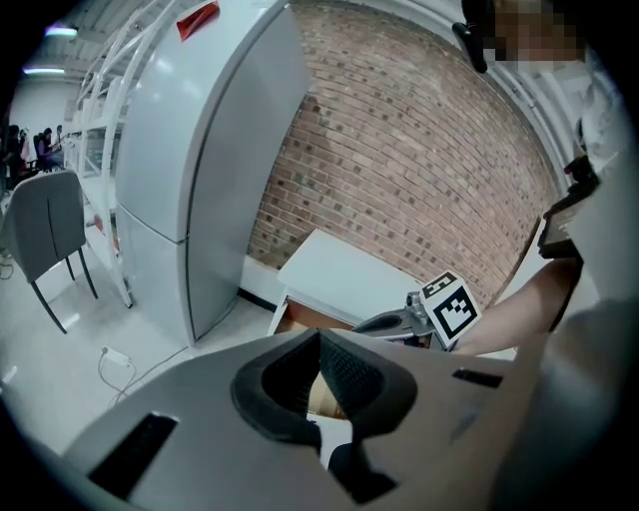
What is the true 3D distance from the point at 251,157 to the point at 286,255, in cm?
About 63.1 cm
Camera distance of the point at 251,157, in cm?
About 52.5 cm
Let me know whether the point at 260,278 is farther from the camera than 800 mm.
Yes
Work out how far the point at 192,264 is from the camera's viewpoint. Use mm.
About 470 mm
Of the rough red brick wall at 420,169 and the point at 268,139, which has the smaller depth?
The point at 268,139
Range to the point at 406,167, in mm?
About 719 mm
